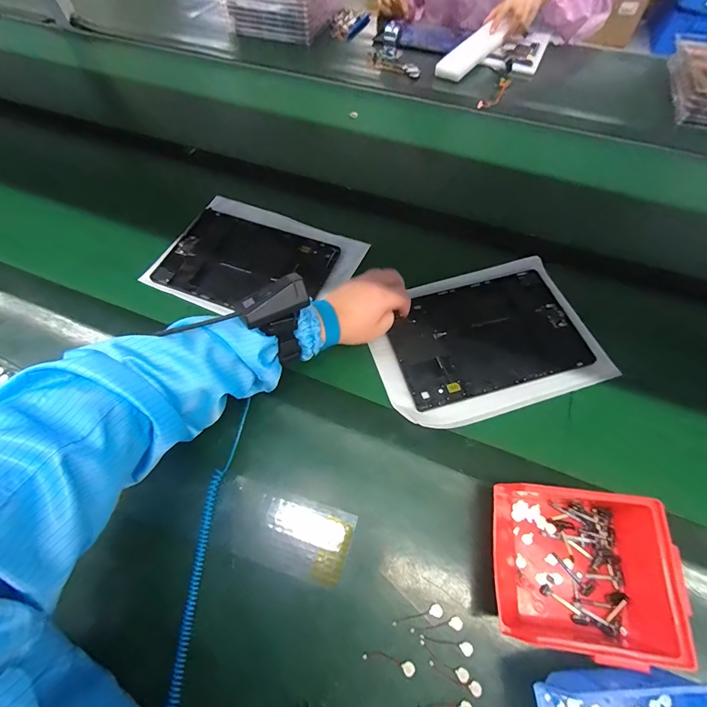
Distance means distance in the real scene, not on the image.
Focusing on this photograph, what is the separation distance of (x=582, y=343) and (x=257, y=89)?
0.814m

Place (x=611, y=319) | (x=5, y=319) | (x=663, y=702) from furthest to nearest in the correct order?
(x=611, y=319) > (x=5, y=319) > (x=663, y=702)

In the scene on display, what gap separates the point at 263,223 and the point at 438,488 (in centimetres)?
46.0

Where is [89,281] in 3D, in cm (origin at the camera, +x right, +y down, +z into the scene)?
(-41.5, -11.2, 57.2)

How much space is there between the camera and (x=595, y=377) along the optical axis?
0.459 metres

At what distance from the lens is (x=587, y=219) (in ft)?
1.932

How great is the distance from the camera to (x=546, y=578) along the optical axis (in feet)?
1.156

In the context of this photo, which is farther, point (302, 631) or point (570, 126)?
point (570, 126)

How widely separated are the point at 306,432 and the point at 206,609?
7.47 inches

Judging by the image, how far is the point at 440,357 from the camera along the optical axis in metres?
0.473

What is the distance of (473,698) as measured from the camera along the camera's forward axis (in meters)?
0.313

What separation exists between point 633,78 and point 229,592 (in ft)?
4.062

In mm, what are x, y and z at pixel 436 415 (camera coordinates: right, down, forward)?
(97, 73, 437)

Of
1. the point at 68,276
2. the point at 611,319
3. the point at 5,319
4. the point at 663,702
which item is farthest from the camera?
the point at 611,319

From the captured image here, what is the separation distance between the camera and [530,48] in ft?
2.758

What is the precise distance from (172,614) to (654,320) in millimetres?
865

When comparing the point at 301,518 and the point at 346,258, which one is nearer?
the point at 301,518

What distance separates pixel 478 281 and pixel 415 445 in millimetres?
256

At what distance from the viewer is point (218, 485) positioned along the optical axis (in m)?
0.390

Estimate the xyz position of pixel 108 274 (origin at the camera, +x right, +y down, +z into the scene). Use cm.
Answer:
(-38.8, -12.4, 57.9)

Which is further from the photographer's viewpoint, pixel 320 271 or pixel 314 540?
pixel 320 271

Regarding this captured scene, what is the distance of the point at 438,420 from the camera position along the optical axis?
43.3 centimetres

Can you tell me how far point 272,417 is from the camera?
418 millimetres
